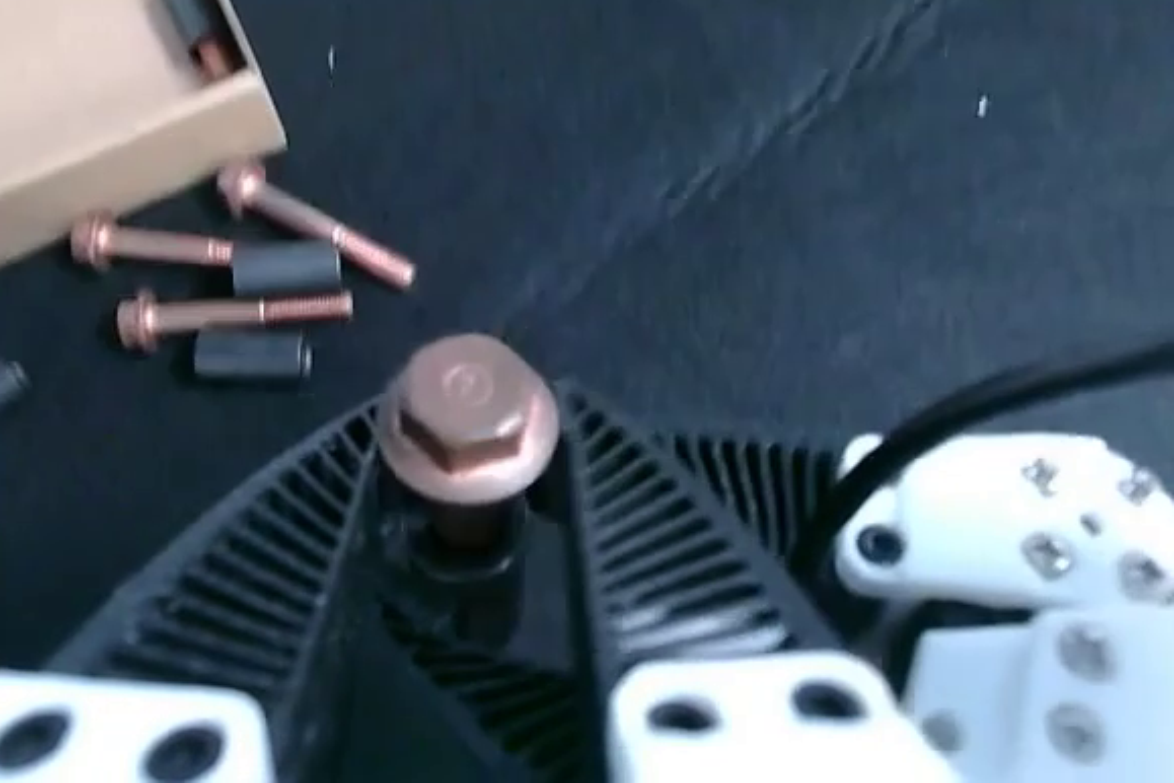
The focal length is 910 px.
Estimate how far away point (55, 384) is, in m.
0.30
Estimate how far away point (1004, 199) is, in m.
0.32
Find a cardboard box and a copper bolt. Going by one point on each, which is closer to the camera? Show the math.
Cardboard box: at (61, 165), depth ≈ 27.7 cm
Copper bolt: at (467, 410), depth ≈ 10.8 cm
Compare the depths: 10.8 < 27.7
Closer: copper bolt
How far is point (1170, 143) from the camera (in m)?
0.32
